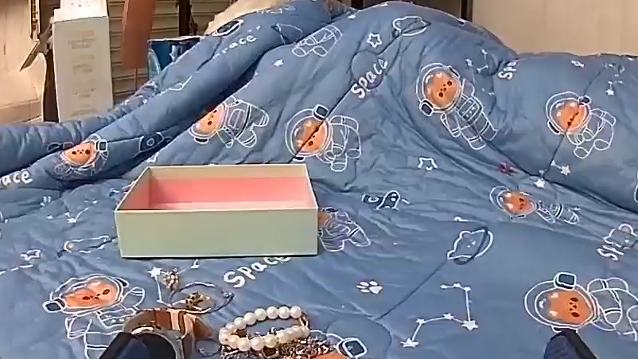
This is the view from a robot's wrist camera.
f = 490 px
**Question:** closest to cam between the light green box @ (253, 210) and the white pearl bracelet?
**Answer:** the white pearl bracelet

